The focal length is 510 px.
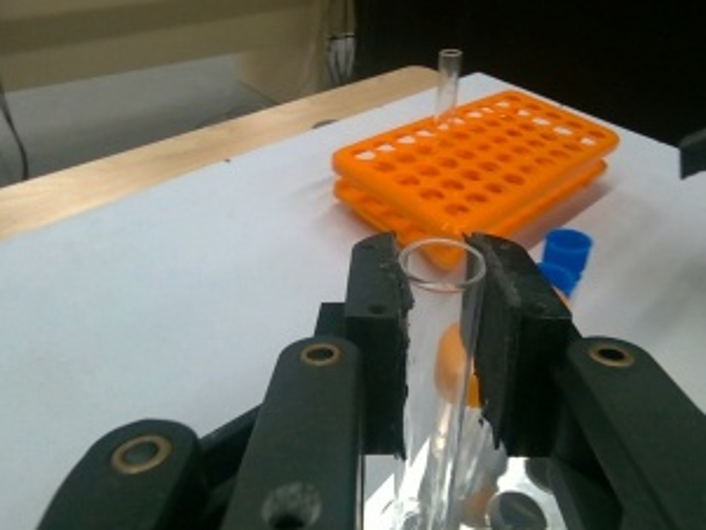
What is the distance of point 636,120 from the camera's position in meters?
1.08

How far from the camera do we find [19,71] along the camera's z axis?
4.482 ft

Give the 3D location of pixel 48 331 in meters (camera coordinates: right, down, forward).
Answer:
(-0.171, 0.038, 0.294)

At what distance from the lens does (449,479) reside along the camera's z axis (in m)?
0.10

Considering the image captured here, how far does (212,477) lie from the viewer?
6.8cm

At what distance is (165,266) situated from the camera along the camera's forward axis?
0.34 meters

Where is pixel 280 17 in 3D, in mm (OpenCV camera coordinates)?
(-253, -871, 1811)

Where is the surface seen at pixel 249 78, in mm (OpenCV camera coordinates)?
(-452, -822, 2279)

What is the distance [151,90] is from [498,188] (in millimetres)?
2177

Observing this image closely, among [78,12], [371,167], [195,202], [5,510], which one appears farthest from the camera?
[78,12]

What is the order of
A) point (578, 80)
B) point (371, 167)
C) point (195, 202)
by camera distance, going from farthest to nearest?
point (578, 80) → point (195, 202) → point (371, 167)

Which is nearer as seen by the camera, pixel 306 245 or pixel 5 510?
pixel 5 510

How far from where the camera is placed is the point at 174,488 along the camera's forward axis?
0.183 ft

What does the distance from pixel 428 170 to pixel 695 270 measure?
22.0 centimetres

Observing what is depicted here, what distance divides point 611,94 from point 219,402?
1.16 metres

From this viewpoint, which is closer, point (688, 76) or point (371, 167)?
point (371, 167)

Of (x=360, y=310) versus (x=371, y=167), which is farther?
(x=371, y=167)

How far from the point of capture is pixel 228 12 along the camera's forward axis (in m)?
1.68

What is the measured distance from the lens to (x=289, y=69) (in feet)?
6.75

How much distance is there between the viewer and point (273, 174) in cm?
44.3

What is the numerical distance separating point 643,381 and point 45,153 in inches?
77.88

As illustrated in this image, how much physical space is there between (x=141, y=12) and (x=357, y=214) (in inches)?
56.25
